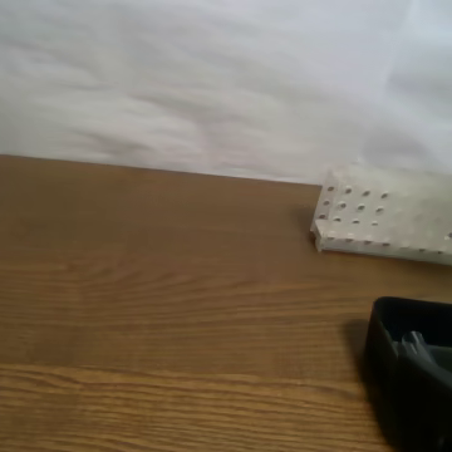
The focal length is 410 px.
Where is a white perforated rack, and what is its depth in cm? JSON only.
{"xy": [404, 214], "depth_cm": 46.6}
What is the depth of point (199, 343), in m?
0.338
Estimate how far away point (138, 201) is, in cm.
53.7
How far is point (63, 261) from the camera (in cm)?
41.1
